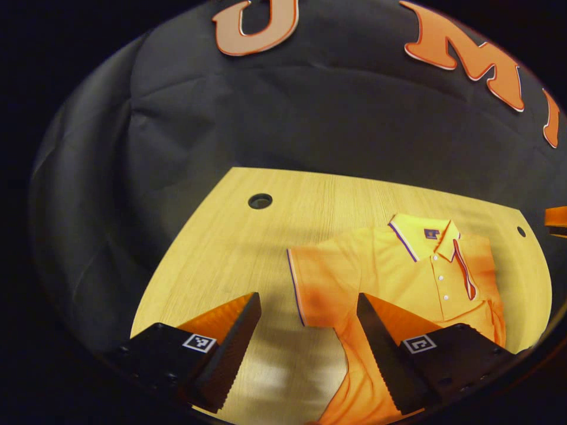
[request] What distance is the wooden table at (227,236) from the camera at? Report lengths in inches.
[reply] It's roughly 14 in from the lens.
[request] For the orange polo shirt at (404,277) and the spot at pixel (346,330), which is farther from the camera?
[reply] The orange polo shirt at (404,277).
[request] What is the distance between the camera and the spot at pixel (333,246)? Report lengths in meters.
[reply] It's about 0.32 m away.
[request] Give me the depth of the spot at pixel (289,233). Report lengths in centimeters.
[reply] About 36 cm from the camera.
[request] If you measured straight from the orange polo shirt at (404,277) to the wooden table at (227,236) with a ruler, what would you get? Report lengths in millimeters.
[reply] Just about 342 mm.
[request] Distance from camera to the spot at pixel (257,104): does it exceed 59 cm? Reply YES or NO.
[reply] NO.
